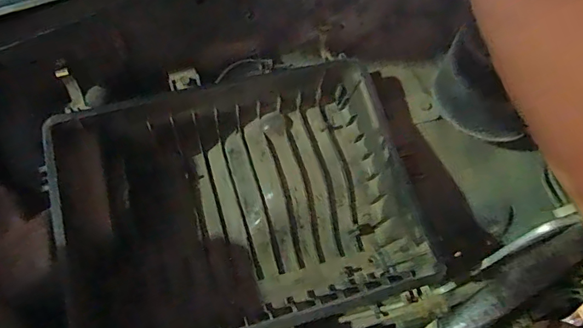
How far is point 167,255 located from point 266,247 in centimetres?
11.7

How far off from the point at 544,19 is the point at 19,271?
42.1cm

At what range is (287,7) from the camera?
0.453m

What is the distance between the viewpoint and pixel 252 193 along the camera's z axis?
46.1 cm

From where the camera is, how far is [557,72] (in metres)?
0.267

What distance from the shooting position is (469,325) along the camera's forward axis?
0.311 meters

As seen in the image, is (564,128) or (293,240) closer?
(564,128)

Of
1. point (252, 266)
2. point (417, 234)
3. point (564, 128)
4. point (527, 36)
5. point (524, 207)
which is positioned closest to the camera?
point (527, 36)

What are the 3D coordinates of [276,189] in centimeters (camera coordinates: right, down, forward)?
(-1.7, 2.8, 45.1)

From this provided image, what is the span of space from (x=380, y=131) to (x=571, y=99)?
17.6cm

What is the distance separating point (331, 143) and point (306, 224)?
0.099 metres

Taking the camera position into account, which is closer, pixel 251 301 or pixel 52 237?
pixel 52 237

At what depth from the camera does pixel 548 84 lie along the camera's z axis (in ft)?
0.906

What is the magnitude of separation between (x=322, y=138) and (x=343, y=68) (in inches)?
3.18

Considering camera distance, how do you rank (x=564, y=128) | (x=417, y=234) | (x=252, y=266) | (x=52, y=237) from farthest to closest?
(x=252, y=266), (x=417, y=234), (x=52, y=237), (x=564, y=128)

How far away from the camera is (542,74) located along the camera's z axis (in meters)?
0.273

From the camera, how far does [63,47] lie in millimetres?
386

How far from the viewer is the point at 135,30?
1.336 feet

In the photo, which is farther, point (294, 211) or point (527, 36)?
point (294, 211)

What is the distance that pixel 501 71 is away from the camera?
0.989ft

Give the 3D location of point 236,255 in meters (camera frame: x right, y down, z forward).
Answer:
(-0.061, 0.102, 0.449)

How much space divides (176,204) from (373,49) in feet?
1.006

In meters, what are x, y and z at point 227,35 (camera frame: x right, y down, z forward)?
(-0.069, -0.137, 0.449)
